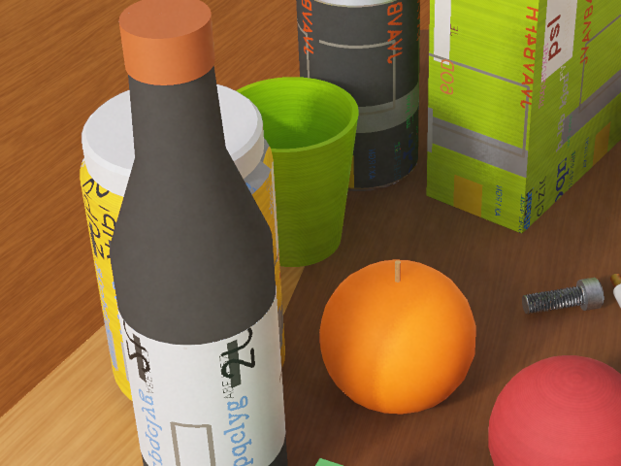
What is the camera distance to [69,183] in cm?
104.0

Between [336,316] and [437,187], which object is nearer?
[336,316]

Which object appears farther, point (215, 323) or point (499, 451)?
point (499, 451)

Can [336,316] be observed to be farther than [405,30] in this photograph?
No

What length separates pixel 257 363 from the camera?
1.644 feet

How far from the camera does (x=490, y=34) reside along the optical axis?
2.171ft

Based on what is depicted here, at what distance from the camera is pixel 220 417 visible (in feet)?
1.66

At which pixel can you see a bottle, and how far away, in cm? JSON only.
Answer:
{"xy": [192, 259], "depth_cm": 46.5}

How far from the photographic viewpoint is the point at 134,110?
44.9 centimetres

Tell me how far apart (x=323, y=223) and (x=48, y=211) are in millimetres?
399

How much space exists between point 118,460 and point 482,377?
17.3 cm

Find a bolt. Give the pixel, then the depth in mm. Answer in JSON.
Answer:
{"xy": [567, 297], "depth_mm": 658}

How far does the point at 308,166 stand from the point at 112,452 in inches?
6.55

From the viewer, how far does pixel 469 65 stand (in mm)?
680

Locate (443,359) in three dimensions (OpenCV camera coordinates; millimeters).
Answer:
(57, 54, 577)

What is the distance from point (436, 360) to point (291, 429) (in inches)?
3.07

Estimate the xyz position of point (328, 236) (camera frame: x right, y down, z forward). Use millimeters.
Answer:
(9, 2, 696)

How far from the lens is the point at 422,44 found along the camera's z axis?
2.909 feet

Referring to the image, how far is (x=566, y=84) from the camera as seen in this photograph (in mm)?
694
